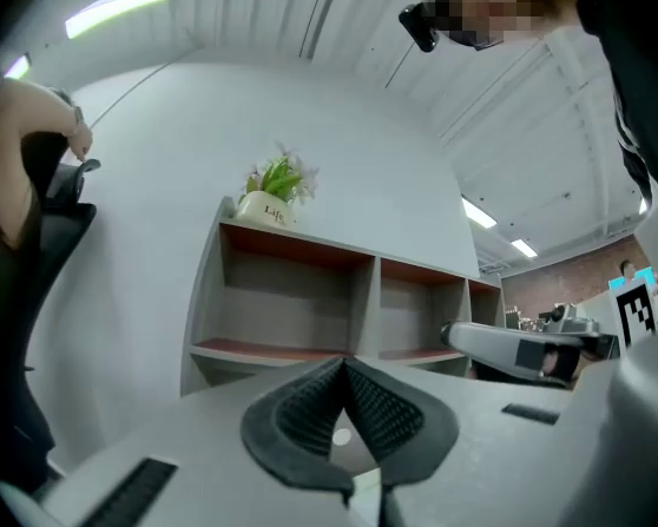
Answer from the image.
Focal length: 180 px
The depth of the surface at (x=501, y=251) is 3.542 m.
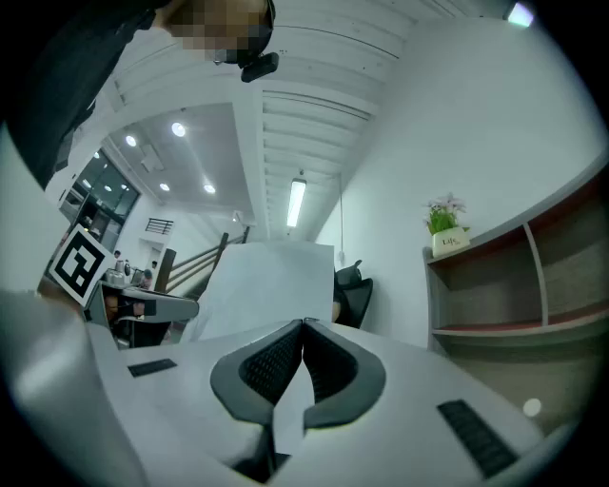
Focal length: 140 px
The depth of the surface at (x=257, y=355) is 0.060 m.
